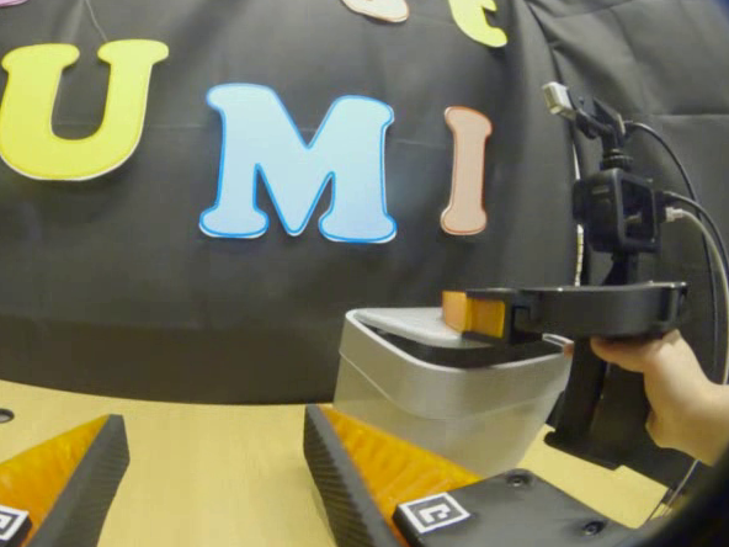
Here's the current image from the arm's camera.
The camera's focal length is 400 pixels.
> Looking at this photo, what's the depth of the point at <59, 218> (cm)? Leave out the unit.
52.6
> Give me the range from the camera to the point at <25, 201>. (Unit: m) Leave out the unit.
0.487
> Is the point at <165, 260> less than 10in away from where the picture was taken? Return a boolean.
false
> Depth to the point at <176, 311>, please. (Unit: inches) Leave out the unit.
26.1
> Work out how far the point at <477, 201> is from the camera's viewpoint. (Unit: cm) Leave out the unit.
98.3
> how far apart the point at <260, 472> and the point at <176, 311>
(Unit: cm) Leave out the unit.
36.8
